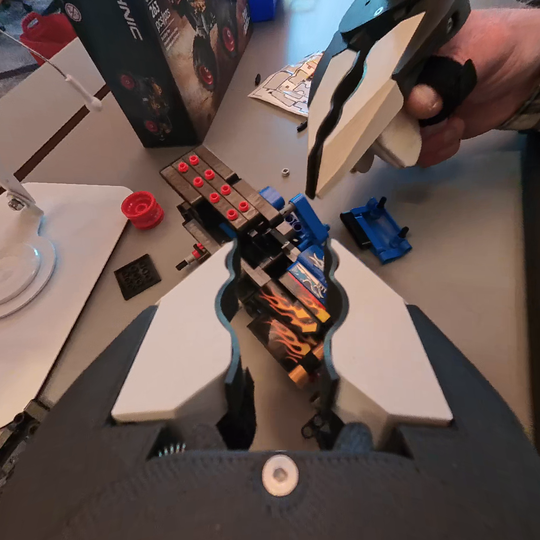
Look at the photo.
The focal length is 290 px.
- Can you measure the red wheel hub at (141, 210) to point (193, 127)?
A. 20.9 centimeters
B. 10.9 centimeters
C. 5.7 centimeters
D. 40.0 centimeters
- B
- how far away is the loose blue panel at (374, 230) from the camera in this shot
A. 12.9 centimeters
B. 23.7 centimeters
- B
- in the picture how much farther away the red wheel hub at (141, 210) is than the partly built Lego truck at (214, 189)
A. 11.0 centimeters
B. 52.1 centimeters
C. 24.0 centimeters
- A
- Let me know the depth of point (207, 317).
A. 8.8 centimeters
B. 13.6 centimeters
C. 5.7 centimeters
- A
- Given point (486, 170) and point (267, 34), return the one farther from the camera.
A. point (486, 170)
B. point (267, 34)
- B
